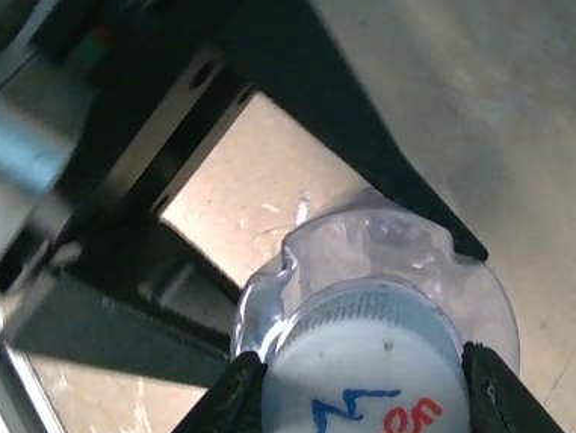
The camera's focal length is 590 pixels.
Question: wrist cam: the bottle above or below the jaws' center line, how far
In m, please.
Answer: 0.015 up

Question: Distance of the white cap from the gripper fingertips in m? Digits only.
Answer: 0.010

